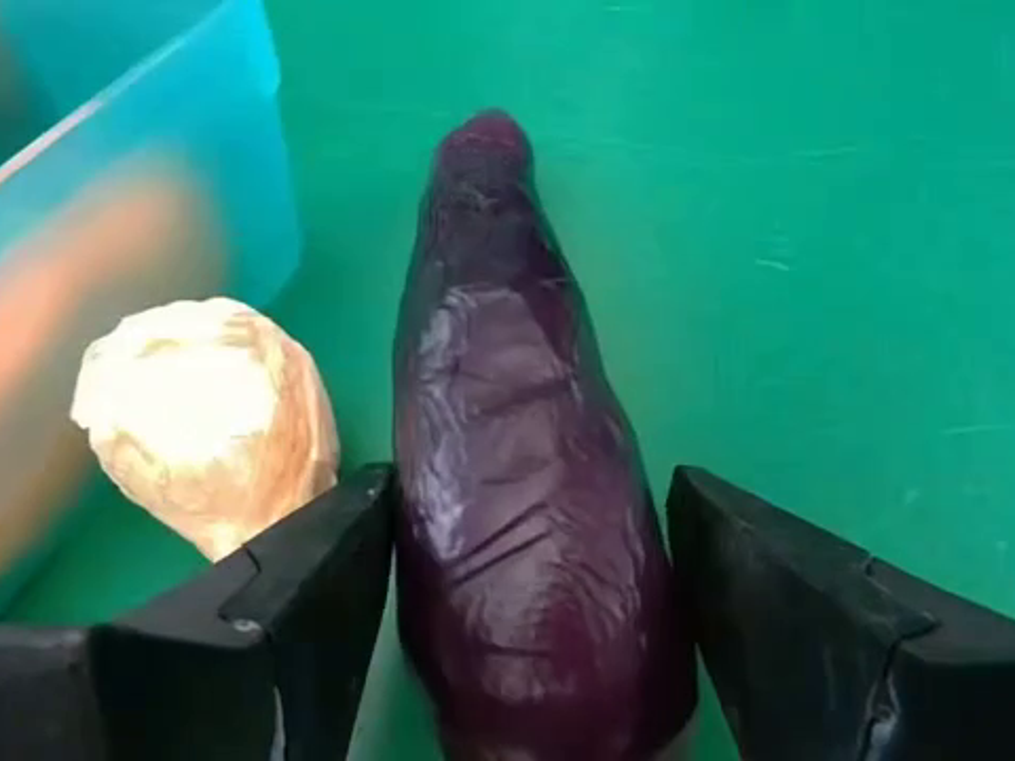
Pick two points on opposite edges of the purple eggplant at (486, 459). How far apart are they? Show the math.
True span ≈ 3.3 cm
Endpoints: (400, 484), (626, 419)
Span in pixels = √((626 - 400)² + (484 - 419)²) = 235 px
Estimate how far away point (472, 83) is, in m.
0.217
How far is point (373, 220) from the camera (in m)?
0.184
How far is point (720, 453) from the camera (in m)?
0.134
